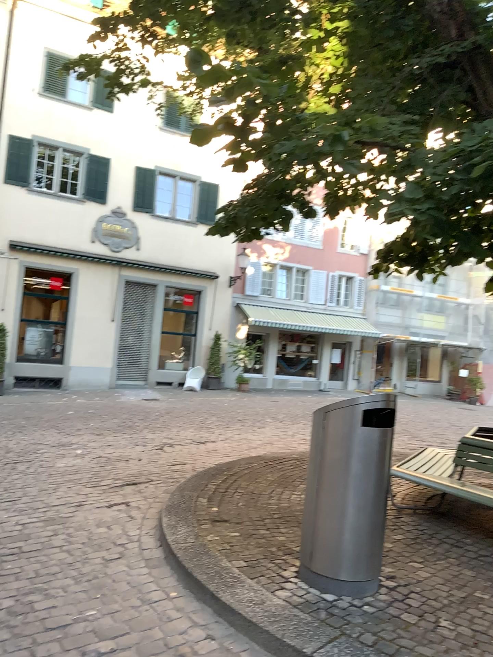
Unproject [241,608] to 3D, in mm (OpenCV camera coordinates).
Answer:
(-22, 1533, 2918)

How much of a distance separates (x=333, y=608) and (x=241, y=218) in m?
2.85

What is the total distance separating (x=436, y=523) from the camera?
447cm

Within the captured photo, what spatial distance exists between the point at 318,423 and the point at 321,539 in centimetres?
68

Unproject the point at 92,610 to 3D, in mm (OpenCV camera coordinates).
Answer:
(-842, 1592, 3004)

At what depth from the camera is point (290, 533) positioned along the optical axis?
13.3ft

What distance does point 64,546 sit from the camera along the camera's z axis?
3.85 metres

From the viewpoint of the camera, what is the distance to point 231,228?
173 inches

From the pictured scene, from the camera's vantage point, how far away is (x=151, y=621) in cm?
292

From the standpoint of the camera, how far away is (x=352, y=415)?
3.26 meters

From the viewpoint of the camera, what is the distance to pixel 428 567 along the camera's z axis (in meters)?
3.59

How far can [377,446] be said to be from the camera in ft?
10.4

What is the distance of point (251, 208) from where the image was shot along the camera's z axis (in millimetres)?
4449

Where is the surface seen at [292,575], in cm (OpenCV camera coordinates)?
(28, 153, 329)
